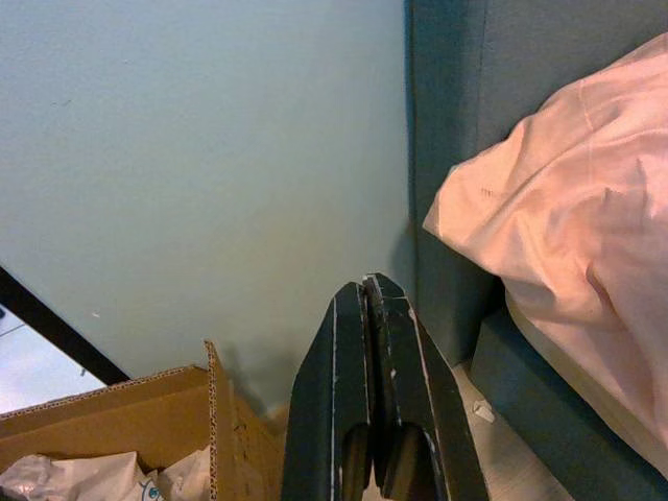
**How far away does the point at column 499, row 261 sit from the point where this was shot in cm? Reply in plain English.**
The range from the camera to the point at column 499, row 261 is 37.0 centimeters.

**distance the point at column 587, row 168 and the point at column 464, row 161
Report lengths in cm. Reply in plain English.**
Going straight from the point at column 587, row 168 to the point at column 464, row 161 covers 10.7 centimeters.

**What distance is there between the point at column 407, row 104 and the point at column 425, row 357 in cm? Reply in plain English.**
distance from the point at column 407, row 104 to the point at column 425, row 357 is roughly 41.5 centimeters

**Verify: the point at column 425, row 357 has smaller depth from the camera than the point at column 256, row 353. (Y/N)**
Y.

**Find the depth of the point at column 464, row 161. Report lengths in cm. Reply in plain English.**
The range from the camera to the point at column 464, row 161 is 41.1 centimeters.

